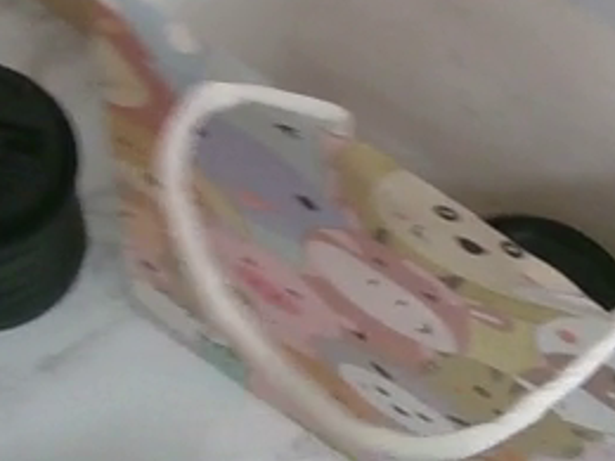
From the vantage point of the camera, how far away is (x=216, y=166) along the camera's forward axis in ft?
0.833

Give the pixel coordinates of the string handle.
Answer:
(417, 445)

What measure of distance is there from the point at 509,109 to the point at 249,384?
0.183 m

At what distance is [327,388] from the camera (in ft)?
1.176

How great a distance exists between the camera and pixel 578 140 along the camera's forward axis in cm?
34.4

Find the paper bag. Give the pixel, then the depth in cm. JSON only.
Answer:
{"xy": [547, 55], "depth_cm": 31.7}

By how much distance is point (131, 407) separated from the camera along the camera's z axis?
1.464 ft

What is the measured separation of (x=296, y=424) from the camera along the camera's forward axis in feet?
1.484

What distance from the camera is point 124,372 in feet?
1.483

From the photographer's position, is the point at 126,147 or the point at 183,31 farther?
the point at 126,147

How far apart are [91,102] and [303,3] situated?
0.587ft

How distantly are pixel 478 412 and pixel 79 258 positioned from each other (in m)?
0.233

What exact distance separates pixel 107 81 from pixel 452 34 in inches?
5.47

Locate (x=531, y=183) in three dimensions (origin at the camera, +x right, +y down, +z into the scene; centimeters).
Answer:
(9.4, -2.0, 38.4)

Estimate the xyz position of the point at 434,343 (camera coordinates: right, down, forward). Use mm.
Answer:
(36, 32, 263)

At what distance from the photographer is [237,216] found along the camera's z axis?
0.894ft

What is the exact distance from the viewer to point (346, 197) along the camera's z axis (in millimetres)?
227

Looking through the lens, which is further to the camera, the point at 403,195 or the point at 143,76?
the point at 143,76

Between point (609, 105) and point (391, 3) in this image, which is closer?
point (609, 105)
